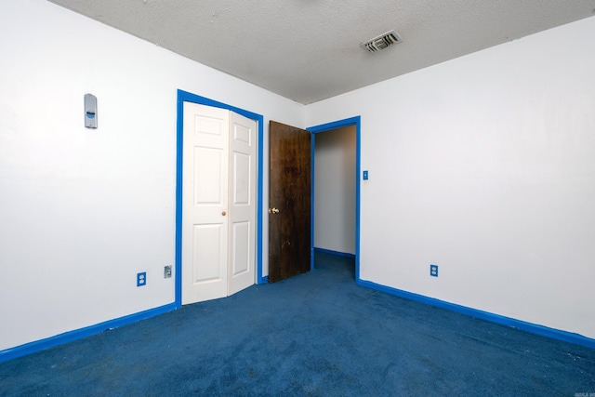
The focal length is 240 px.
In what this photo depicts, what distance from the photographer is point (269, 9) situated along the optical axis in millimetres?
1876

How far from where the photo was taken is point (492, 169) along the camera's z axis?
2.33 m

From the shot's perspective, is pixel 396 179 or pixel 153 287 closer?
pixel 153 287

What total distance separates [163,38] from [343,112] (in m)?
2.32

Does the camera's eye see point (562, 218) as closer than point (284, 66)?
Yes

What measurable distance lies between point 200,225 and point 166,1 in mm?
2000

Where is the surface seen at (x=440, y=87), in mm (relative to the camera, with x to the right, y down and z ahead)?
(1598, -1239, 2645)

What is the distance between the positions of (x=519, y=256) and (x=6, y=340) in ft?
13.7

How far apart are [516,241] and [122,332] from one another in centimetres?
362

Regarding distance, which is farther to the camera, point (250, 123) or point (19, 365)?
point (250, 123)

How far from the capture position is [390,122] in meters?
3.00

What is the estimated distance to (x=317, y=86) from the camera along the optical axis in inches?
128

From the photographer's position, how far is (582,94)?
196 cm

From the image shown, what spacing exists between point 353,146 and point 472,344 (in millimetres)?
3470

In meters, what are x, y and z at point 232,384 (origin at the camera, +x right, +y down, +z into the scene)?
(-0.40, 1.15, 1.46)

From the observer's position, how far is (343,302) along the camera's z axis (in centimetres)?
263

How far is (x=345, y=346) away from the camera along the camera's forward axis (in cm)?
185

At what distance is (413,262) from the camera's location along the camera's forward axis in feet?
9.14

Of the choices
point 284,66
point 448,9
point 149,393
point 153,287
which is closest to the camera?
point 149,393

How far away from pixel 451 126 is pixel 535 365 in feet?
7.06

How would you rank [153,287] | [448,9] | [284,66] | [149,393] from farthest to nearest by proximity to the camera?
[284,66] → [153,287] → [448,9] → [149,393]

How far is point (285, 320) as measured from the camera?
2232mm

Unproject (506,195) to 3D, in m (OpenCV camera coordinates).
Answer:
(2.00, -0.03, 2.26)
